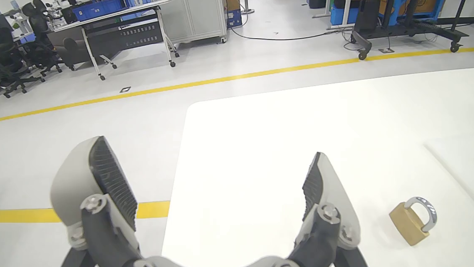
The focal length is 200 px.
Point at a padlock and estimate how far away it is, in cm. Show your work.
Location: (408, 223)
Edges: (404, 202), (428, 235)
Size in the image = sqrt((428 - 404)**2 + (235 - 202)**2) = 41 px
Real size ~ 4.5 cm
Distance from the camera = focal length * real size / size in the image = 200 * 4.5 / 41 = 22.0 cm
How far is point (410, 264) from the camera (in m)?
0.22
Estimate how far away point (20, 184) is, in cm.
152.1
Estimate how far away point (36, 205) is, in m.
1.33
